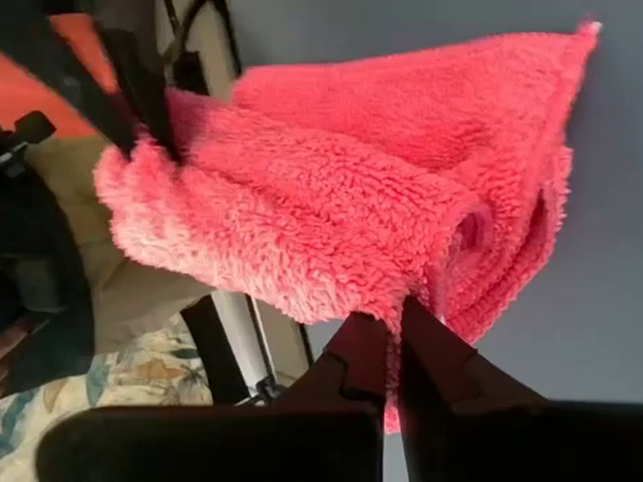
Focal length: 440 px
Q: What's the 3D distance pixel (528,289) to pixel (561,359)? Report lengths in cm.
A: 2.4
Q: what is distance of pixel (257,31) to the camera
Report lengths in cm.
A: 19.3
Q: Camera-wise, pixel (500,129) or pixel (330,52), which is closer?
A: pixel (500,129)
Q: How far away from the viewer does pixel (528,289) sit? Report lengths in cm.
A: 13.6
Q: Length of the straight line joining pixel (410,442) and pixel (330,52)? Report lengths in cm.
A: 14.2
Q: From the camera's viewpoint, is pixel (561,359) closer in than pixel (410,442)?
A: No.
